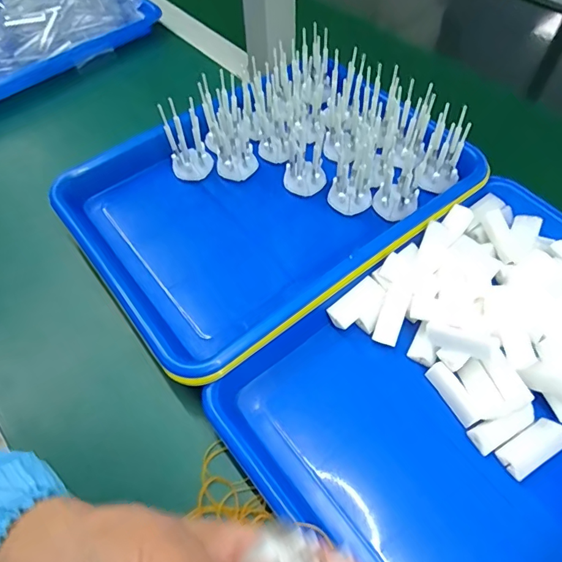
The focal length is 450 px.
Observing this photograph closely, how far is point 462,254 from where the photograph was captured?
0.37m

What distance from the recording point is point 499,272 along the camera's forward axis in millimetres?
366

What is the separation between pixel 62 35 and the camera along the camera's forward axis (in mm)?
565

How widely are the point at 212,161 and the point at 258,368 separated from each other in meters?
0.22

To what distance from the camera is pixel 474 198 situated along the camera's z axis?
40.5 centimetres

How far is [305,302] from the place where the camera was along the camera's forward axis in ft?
1.09

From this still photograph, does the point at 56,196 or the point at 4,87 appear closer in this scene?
the point at 56,196

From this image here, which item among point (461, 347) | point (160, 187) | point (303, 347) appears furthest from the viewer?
point (160, 187)

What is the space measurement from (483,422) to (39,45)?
0.65 metres

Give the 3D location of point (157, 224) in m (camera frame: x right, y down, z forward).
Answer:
(-0.112, -0.051, 0.411)

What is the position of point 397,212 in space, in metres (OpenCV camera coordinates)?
(0.103, -0.061, 0.402)

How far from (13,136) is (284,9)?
34.0cm

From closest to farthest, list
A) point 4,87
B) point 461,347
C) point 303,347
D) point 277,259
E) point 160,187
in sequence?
point 461,347 → point 303,347 → point 277,259 → point 160,187 → point 4,87

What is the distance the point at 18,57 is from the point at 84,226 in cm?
34.2

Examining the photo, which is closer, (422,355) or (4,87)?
(422,355)

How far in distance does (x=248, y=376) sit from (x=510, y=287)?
0.695 ft

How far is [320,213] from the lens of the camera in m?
0.41

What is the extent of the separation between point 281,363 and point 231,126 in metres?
0.24

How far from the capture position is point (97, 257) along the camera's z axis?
14.97 inches

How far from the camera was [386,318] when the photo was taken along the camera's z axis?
345mm

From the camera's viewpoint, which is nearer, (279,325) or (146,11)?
(279,325)

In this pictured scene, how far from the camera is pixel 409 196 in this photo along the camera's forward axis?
1.276ft

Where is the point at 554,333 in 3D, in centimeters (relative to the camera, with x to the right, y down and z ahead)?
(20.1, 3.9, 33.3)
